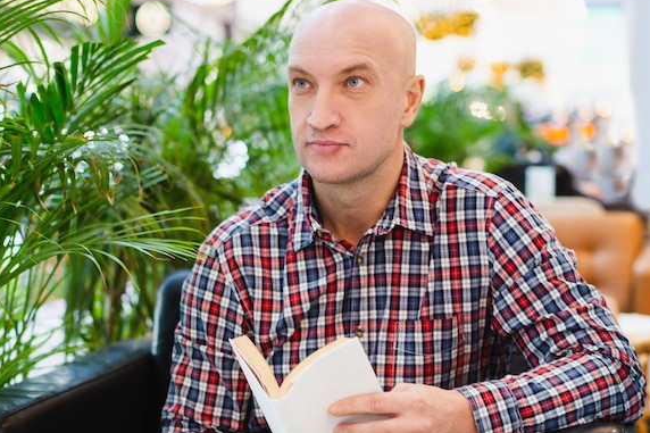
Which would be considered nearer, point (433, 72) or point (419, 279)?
point (419, 279)

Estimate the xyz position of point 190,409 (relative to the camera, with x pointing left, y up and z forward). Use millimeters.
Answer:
(226, -324, 1459)

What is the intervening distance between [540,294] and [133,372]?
30.8 inches

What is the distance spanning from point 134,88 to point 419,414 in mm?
1140

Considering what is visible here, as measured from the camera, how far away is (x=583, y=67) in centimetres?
1467

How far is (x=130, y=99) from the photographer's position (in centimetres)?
201

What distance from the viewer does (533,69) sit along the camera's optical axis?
9944 mm

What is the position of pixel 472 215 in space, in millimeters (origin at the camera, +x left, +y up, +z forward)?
(-254, 2, 1498)

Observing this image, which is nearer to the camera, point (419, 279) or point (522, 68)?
point (419, 279)

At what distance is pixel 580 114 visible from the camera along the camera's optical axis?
10274mm

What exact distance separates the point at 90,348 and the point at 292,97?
37.9 inches

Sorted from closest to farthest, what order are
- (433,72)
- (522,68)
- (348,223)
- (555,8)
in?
1. (348,223)
2. (555,8)
3. (522,68)
4. (433,72)

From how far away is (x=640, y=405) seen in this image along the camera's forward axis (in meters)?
1.36

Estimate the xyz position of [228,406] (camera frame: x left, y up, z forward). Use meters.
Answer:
(0.16, -0.32, 1.48)

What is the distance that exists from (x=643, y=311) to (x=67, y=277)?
261cm

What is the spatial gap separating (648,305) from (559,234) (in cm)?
56

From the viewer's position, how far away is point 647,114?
627 centimetres

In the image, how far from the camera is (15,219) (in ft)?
4.64

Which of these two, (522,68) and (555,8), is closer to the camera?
(555,8)

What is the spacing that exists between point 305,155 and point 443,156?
3421mm

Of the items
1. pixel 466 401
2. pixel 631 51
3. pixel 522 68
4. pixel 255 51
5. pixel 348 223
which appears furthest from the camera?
pixel 522 68

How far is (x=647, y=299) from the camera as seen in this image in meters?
3.74

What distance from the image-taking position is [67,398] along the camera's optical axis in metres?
1.44
